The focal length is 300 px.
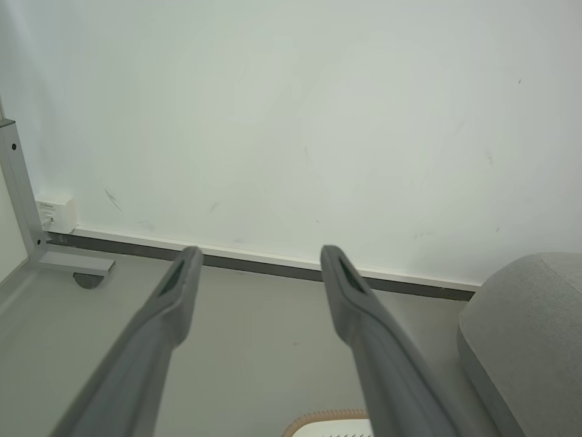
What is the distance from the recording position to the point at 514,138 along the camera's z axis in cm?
71.8

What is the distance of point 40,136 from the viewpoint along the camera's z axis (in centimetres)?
61.6

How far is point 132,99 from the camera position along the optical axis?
603 mm

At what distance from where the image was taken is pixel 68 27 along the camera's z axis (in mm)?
528

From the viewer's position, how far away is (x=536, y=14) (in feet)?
1.96

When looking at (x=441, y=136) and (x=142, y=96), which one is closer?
(x=142, y=96)

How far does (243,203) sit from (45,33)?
1.773 feet

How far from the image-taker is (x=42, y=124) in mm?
604

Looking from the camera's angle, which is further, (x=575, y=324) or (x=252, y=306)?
(x=252, y=306)

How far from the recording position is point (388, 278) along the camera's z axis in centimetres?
87.7

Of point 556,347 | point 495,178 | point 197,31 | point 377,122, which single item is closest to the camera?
point 556,347

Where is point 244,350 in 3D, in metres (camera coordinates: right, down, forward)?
(-0.101, 0.289, 0.625)

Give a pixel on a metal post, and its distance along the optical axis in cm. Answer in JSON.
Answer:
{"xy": [14, 182], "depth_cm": 50.3}

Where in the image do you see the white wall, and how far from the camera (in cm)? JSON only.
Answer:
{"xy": [289, 121], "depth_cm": 65.6}

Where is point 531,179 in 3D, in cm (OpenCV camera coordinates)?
(58.1, -9.4, 77.1)

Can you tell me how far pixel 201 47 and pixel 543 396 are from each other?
33.61 inches

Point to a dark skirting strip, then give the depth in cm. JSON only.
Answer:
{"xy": [253, 266], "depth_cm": 83.7}

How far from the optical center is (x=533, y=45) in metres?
0.62

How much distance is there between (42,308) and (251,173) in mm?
565

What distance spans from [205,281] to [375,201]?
0.49 m
